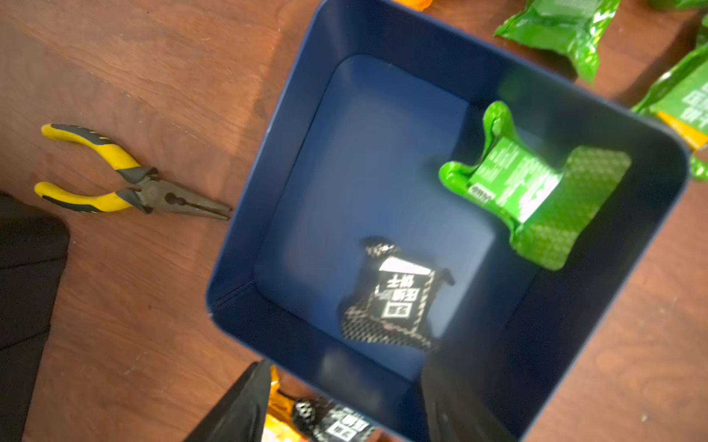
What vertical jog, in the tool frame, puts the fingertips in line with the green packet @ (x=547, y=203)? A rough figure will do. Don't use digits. Up three centimetres
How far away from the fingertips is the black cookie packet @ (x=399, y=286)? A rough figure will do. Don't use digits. Eight centimetres
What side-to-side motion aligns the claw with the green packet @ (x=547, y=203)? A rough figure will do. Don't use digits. Right twelve centimetres
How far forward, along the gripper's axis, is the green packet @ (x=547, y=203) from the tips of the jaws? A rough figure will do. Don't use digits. Eight centimetres
